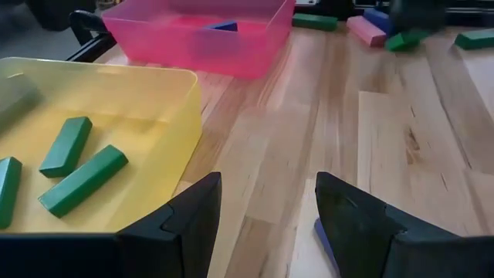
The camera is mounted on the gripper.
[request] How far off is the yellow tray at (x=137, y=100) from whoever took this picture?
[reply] It's about 283 mm away.
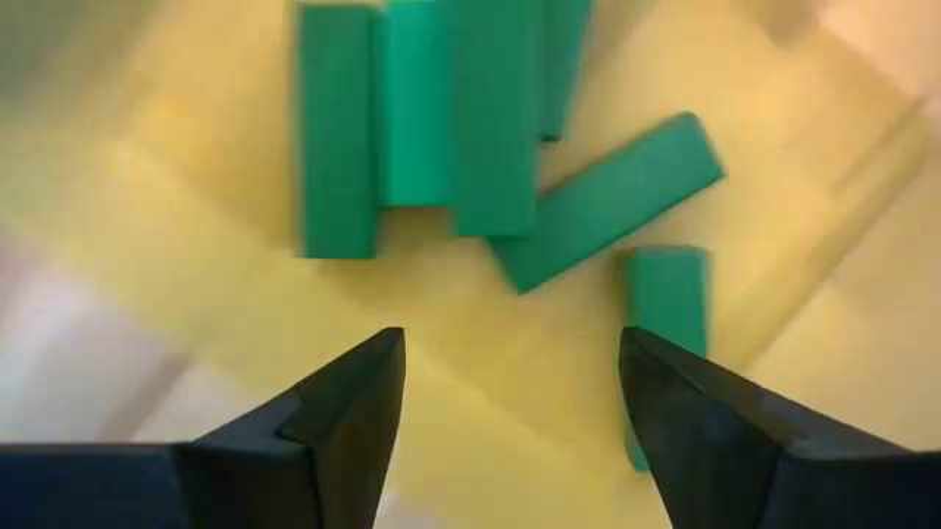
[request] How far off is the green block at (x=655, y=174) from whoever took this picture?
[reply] It's about 143 mm away.
